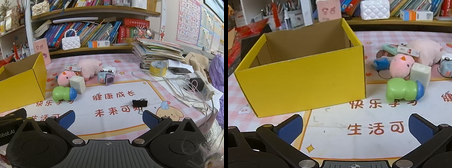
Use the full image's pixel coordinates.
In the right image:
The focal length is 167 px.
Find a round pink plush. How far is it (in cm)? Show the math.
Pixel: (401, 65)
Endpoints: (391, 62), (410, 70)
Apparent size = sqrt((410 - 391)^2 + (70 - 62)^2) = 21 px
True size ≈ 4.4 cm
Distance from the camera = focal length * true size / apparent size = 167 * 4.4 / 21 = 35.0 cm
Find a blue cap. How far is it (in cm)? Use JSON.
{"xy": [419, 90], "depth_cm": 29.9}
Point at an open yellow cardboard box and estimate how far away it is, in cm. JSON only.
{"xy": [302, 78], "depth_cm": 27.7}
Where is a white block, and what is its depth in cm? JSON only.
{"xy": [420, 73], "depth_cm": 32.3}
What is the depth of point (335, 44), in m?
0.478
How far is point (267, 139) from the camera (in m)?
0.077
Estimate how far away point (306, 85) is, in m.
0.288
